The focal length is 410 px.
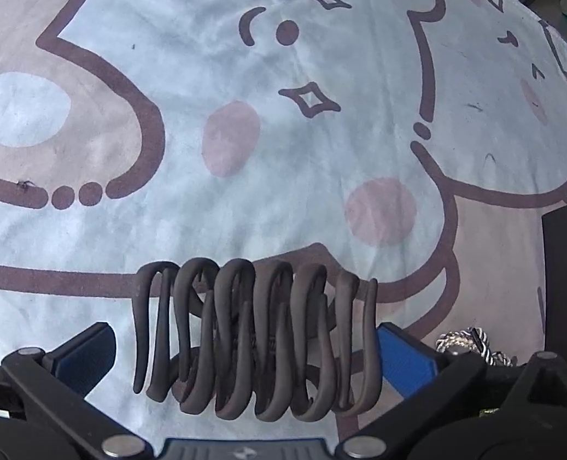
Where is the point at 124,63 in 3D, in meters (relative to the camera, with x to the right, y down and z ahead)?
(-0.088, -0.095, 0.206)

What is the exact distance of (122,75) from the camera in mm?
203

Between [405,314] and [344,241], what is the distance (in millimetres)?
54

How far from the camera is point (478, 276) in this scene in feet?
0.802

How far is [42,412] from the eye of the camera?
65mm

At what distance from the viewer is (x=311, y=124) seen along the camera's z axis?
22.9 centimetres

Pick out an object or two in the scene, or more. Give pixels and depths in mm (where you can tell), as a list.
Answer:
- clip (253, 338)
- cartoon-printed cloth (190, 64): 217 mm

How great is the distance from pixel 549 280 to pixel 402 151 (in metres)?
0.159

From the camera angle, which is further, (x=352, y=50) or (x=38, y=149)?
(x=352, y=50)

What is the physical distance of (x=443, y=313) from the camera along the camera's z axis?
0.749ft

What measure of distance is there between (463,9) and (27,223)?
0.398m

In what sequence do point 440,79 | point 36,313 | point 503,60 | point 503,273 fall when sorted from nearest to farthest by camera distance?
point 36,313
point 503,273
point 440,79
point 503,60

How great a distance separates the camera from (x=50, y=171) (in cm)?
18.0

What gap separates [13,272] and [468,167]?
0.936 ft

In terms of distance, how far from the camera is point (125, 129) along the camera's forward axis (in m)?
0.196

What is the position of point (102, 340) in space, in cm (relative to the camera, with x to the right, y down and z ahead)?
(-5.8, 3.6, 11.9)

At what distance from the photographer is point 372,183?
23.3 centimetres
